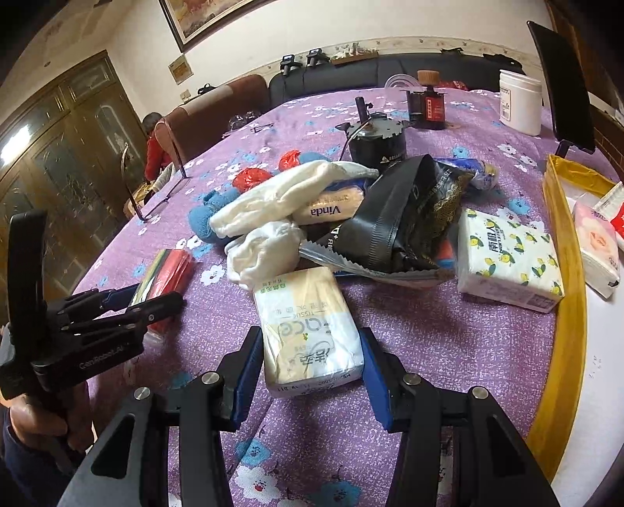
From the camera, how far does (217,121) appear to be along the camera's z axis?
50.83 inches

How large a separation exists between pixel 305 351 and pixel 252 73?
7.329ft

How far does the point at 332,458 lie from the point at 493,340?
0.345ft

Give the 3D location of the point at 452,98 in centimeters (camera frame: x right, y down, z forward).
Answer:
(33.7, -40.1, 37.6)

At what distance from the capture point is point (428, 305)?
0.419ft

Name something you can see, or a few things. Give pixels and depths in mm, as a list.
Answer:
- cream tissue pack [307, 328]: 113 mm

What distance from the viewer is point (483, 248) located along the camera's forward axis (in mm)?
105

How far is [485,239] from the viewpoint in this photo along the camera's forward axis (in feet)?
0.35

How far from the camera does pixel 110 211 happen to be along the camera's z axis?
7.406ft

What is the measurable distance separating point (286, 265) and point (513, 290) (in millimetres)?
132

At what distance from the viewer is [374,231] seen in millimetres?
100

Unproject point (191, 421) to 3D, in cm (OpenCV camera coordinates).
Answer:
(-3.4, 4.4, 5.4)

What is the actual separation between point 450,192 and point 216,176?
0.36 metres

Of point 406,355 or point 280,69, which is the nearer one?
point 406,355

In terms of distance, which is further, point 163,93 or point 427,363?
point 163,93

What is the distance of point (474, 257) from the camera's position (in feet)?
0.34

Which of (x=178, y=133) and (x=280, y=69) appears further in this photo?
(x=280, y=69)

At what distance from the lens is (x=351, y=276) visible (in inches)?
6.17
